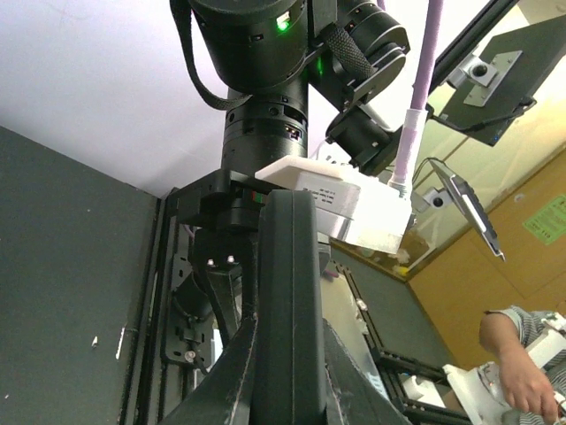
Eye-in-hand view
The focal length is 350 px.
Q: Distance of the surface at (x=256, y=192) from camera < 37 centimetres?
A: Yes.
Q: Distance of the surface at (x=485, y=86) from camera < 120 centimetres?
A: Yes.
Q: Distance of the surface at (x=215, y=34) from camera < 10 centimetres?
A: No.
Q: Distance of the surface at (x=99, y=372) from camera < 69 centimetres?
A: Yes.
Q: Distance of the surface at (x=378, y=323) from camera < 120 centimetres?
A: No.
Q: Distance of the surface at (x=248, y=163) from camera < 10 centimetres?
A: No.
